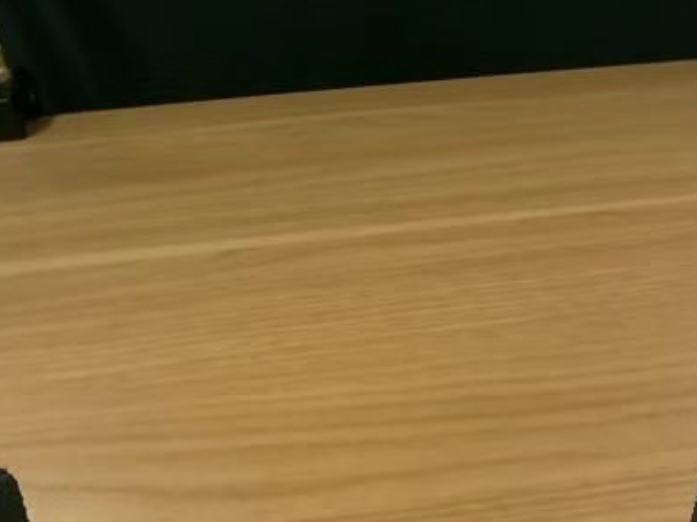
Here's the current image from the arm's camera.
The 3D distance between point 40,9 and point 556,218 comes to 20.9 in.
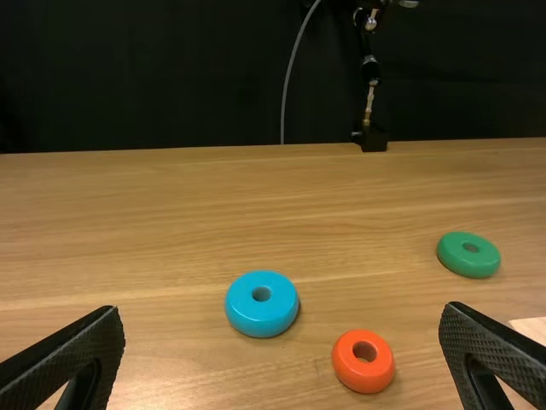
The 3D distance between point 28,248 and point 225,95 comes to 17.1 in.
